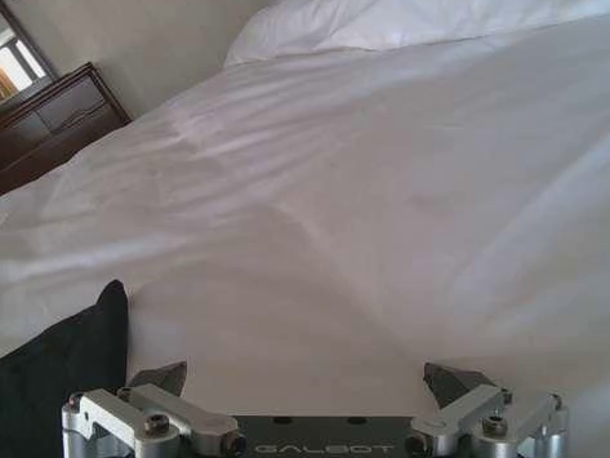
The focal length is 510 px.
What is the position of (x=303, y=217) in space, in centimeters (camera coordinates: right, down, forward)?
(-0.1, -0.8, 34.4)

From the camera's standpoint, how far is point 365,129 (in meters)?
0.420

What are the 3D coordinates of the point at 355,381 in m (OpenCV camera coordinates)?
(0.020, 0.062, 0.204)

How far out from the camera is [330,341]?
23.0 centimetres

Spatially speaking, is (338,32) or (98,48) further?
(98,48)

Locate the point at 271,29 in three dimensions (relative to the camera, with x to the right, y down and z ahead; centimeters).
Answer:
(-7.7, -45.3, 116.6)

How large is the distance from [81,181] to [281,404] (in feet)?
2.707

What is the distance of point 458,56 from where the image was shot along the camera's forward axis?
473mm

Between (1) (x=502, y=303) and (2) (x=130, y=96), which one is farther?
(2) (x=130, y=96)

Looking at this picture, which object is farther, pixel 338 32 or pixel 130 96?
pixel 130 96

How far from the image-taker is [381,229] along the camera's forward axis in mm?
277

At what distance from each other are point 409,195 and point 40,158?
296.8 cm

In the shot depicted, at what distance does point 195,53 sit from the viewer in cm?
333.5

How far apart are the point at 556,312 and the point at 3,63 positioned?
11.575 ft

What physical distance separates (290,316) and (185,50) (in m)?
3.369

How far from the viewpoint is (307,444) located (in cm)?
11.9

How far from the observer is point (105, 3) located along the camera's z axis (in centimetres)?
309.3

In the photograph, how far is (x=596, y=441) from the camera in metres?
0.137

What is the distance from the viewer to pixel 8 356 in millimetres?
376

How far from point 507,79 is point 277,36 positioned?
33.70 inches

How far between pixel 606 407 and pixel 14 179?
316.3 cm

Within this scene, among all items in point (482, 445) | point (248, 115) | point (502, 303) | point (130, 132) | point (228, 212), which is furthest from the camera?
point (130, 132)

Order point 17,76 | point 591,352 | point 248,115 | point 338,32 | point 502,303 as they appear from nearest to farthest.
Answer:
point 591,352, point 502,303, point 248,115, point 338,32, point 17,76
